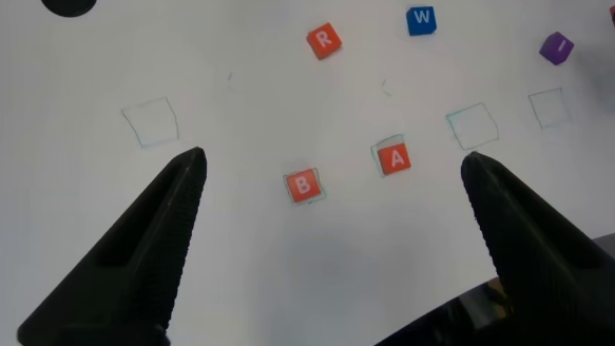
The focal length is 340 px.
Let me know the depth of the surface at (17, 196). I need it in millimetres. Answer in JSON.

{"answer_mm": 346}

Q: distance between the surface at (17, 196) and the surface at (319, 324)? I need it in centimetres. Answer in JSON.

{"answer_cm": 34.6}

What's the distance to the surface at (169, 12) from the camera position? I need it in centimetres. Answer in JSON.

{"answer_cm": 38.5}

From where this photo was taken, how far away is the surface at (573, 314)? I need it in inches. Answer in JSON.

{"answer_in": 2.8}

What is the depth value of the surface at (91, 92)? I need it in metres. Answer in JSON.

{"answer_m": 0.365}

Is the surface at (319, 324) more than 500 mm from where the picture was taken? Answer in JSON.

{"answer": false}

